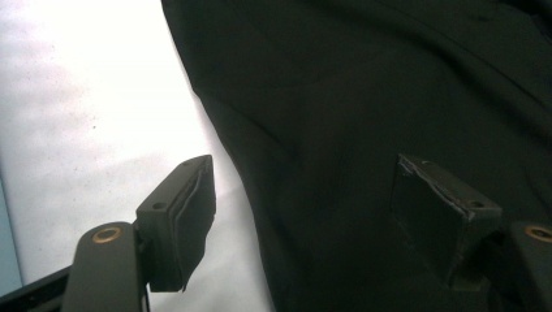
From this vantage point, how far off is the surface at column 102, row 56 (cm)? Digits only. -> 14.5
Estimate the real-world distance between the surface at column 503, row 137 and the surface at column 237, row 254. (Unit: cm) Digits only. -> 17.0
Could you work out the distance between the surface at column 336, row 59 and the surface at column 343, row 203 (cm)? Digits only. -> 8.7
What's the camera depth reading for the surface at column 237, row 254 (cm)? Digits only. -> 12.5
Could you work out the distance between the surface at column 173, row 198 and the surface at column 184, row 126 (cm)? Digits only. -> 7.9
